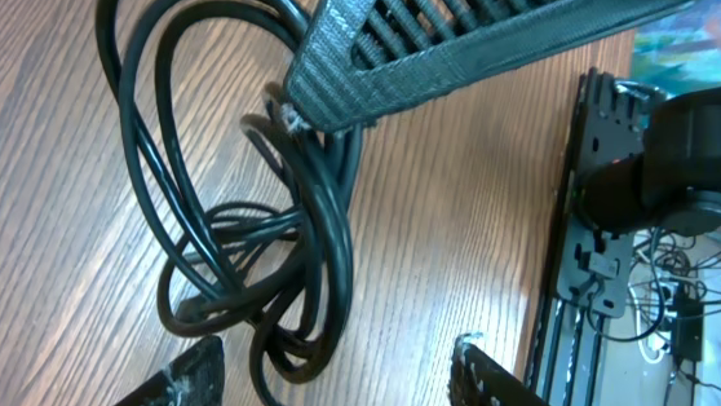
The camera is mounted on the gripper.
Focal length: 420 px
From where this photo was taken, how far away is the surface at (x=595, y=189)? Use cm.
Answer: 36.5 centimetres.
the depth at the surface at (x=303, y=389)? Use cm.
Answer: 31.9 centimetres.
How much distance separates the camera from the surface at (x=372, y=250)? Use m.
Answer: 0.361 metres.
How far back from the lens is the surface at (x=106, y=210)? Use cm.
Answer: 31.7 centimetres.
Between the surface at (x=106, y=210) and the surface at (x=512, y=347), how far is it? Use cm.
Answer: 35.5 centimetres.
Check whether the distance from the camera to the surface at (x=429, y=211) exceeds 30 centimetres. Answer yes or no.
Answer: Yes.
